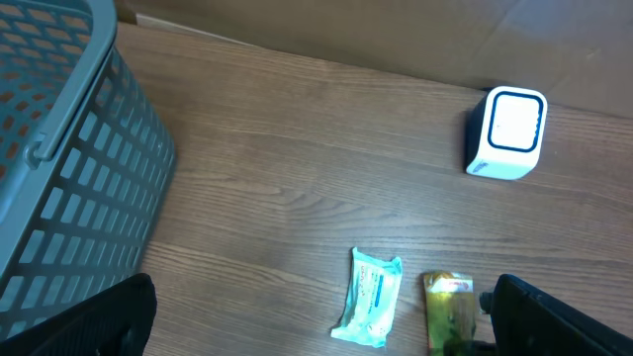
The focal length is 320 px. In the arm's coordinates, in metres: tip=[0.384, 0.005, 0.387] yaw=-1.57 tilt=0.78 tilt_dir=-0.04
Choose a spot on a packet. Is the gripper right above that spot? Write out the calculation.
Packet: at (363, 327)
Where the gripper would land: (306, 287)
Error right in the image ≈ 0.078 m
Error up in the image ≈ -0.051 m
Image right, in the arm's axes = (cos(yaw), sin(yaw)) = (cos(-1.57), sin(-1.57)) = (0.001, -1.000)
Image up, in the arm's axes = (-sin(yaw), cos(yaw)) = (1.000, 0.001)
Move = error right × image right + error up × image up = 0.078 × (0.001, -1.000) + (-0.051) × (1.000, 0.001) = (-0.051, -0.078) m
Target = tip + move = (0.384, 0.005) + (-0.051, -0.078) = (0.333, -0.073) m
Distance to move = √((-0.051)² + (-0.078)²) = 0.093 m
Lined up (within 0.02 m)? 0.093 ≥ 0.02, so no
